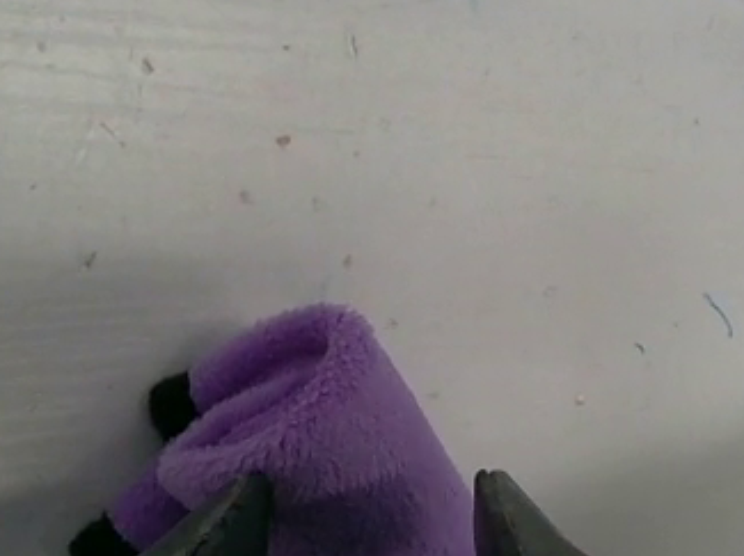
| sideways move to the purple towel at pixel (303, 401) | 12 mm left |
